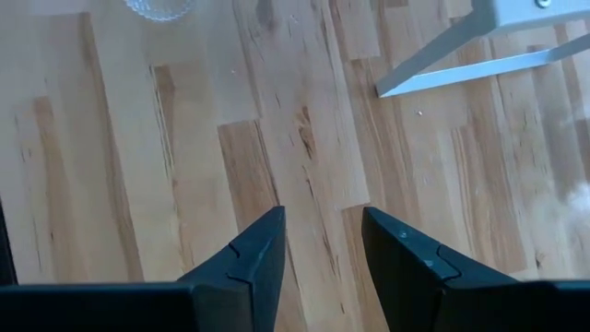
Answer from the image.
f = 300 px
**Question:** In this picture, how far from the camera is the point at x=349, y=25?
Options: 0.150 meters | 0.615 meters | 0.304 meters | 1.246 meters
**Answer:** 0.304 meters

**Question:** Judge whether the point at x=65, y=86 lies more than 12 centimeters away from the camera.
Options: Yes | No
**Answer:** Yes

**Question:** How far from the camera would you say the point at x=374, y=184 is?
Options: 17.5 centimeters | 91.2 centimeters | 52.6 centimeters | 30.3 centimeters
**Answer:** 30.3 centimeters

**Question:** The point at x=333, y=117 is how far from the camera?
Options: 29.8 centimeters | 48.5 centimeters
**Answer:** 29.8 centimeters

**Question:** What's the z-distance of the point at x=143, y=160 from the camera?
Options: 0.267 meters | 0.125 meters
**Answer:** 0.267 meters

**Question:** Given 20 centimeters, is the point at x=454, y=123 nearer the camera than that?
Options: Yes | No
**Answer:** No

